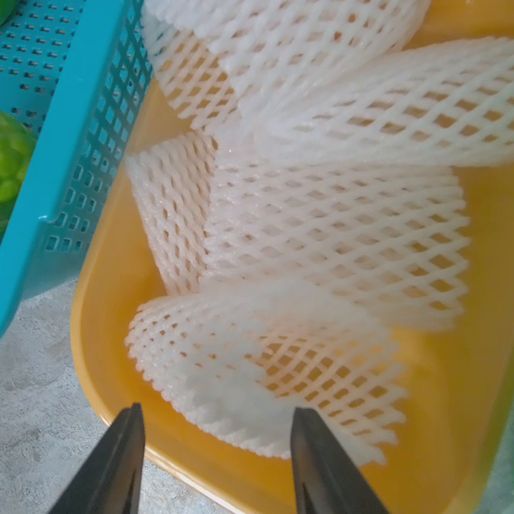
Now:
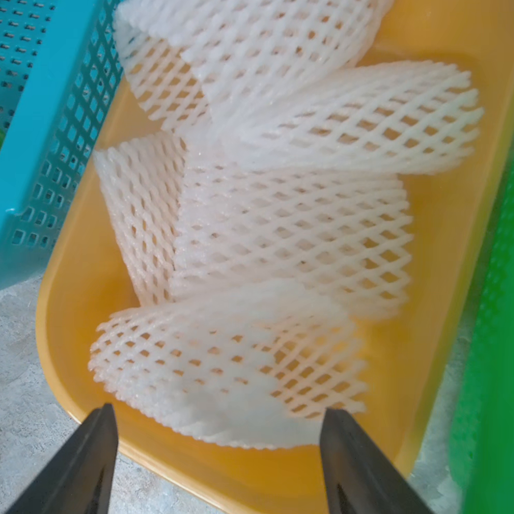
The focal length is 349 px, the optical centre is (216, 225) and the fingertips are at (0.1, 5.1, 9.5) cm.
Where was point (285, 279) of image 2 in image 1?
[318, 284]
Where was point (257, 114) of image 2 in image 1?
[290, 106]
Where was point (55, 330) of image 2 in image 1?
[89, 332]
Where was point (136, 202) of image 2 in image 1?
[168, 205]
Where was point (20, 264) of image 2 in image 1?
[55, 268]
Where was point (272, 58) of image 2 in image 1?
[307, 46]
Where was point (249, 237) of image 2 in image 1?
[281, 238]
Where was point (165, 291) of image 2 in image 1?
[196, 293]
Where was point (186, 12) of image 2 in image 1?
[214, 1]
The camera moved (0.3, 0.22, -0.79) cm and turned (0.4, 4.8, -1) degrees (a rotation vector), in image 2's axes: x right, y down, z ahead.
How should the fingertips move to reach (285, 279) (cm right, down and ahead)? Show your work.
Match in image 1: (318, 284)
Lens distortion: small
Corrected for the turn = (318, 284) rotated by (-0.4, -4.8, 1) degrees = (286, 287)
Parallax in y = 287 - 279 = 8 px, too small to triangulate
Depth ≈ 15.1 cm
Right of the camera = (x - centre x) × depth / focal length = (285 - 216) × 15.1 / 349 = 3.0 cm
Down from the camera = (y - centre y) × depth / focal length = (279 - 225) × 15.1 / 349 = 2.3 cm
Offset = (right, down, depth) - fingertips = (3.0, 2.3, 15.1) - (0.1, 5.1, 9.5) = (2.9, -2.8, 5.6) cm
Between the fingers? no
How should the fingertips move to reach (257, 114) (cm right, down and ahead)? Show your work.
Match in image 1: (290, 106)
Lens distortion: small
Corrected for the turn = (290, 106) rotated by (-0.4, -4.8, 1) degrees = (262, 111)
Parallax in x = 262 - 257 = 5 px, too small to triangulate
Depth ≈ 13.8 cm
Right of the camera ≈ 1.6 cm
Down from the camera ≈ -4.1 cm
Offset = (right, down, depth) - fingertips = (1.6, -4.1, 13.8) - (0.1, 5.1, 9.5) = (1.5, -9.2, 4.3) cm
Between the fingers? no
